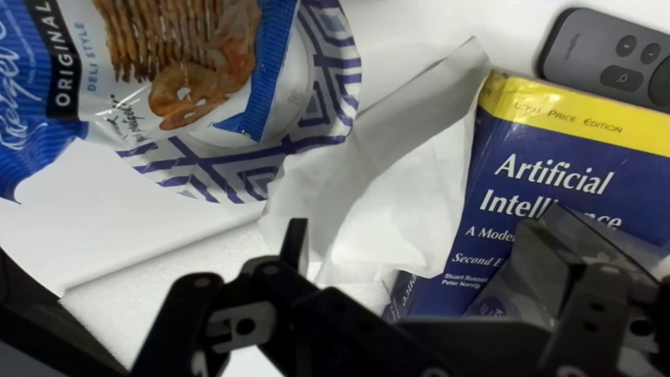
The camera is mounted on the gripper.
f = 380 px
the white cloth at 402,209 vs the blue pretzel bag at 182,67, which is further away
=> the white cloth
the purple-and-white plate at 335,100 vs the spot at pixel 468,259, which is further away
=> the spot at pixel 468,259
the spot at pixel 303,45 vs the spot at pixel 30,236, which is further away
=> the spot at pixel 30,236
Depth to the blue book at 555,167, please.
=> 243 millimetres
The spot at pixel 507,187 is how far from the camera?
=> 246 millimetres
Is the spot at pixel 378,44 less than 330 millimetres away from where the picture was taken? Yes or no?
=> yes
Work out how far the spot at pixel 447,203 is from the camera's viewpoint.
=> 221 millimetres
